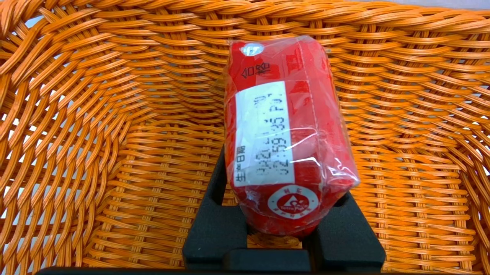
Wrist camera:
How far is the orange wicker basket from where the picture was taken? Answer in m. The camera is 0.165 m from the orange wicker basket.
